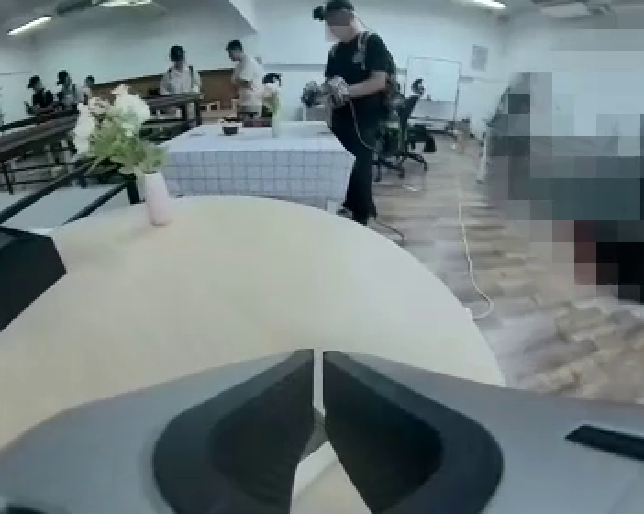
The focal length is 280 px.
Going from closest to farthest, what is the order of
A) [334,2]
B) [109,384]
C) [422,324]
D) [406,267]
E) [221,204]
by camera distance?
[109,384] → [422,324] → [406,267] → [221,204] → [334,2]

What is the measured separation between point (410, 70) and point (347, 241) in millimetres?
5589

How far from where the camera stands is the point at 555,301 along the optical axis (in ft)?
4.88

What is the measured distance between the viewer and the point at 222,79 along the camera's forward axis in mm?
4712

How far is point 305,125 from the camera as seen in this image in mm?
1790

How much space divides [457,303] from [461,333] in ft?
0.20

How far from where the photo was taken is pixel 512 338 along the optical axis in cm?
128.1

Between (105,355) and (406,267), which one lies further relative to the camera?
(406,267)

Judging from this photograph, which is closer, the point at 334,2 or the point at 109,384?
the point at 109,384

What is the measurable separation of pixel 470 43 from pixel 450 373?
6.53m

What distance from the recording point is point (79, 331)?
13.15 inches

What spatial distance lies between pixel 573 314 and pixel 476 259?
29.21 inches

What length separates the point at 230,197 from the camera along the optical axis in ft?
2.47

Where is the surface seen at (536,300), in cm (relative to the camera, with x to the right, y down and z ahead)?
(134.3, 30.8, 150.9)

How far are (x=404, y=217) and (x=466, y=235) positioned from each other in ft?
1.80

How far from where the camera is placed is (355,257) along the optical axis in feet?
1.75

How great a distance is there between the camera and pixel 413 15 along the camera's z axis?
153.53 inches

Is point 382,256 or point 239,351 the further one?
point 382,256

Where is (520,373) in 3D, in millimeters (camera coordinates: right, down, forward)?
(916, 571, 1118)

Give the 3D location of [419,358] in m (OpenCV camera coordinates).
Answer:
(0.125, 0.135, 0.348)

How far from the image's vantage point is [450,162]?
393.3 cm

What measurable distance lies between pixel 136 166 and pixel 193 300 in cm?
34.2

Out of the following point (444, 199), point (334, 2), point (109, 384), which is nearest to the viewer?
point (109, 384)
